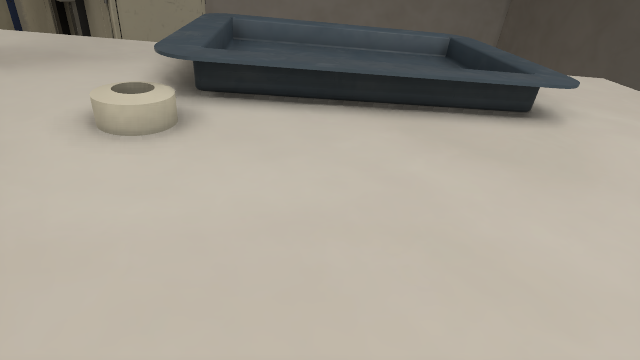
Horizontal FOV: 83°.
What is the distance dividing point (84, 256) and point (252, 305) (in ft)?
0.31

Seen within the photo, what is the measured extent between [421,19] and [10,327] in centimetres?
673.5

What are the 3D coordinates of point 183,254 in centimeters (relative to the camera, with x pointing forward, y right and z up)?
(19.9, -7.4, -4.1)

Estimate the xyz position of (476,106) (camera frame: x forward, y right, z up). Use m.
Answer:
(0.477, 0.204, 0.096)

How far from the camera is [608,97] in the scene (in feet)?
2.02

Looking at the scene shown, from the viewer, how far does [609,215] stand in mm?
279

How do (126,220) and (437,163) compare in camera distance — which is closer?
(126,220)

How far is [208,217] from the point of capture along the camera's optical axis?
230 millimetres

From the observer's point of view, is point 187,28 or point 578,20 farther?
point 578,20

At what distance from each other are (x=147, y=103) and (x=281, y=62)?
14.7cm

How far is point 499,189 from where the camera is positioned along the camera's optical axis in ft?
0.98

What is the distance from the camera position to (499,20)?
6.16 metres

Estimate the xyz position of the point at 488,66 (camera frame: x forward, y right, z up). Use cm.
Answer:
(57.7, 26.6, 17.9)

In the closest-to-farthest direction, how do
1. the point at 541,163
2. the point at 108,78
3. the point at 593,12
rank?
the point at 541,163
the point at 108,78
the point at 593,12

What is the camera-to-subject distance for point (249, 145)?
0.33 meters

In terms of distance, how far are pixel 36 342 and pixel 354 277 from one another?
143mm

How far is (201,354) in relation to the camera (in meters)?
0.15

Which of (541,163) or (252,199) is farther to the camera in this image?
(541,163)

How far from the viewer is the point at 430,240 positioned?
0.758 ft

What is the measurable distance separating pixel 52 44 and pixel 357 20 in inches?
236.10

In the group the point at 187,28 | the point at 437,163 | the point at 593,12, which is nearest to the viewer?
the point at 437,163

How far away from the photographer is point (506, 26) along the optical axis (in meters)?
6.10

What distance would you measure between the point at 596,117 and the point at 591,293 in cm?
40.9
